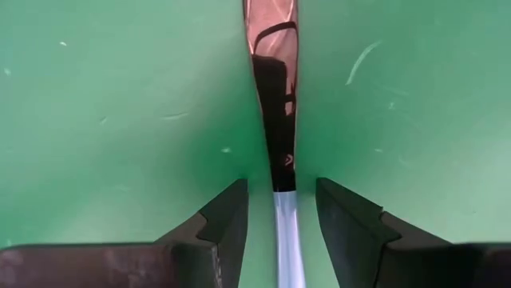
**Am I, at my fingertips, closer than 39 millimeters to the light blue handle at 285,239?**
yes

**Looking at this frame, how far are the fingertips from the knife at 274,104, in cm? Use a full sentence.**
The Euclidean distance from the gripper fingertips to the knife at 274,104 is 3.8 centimeters.

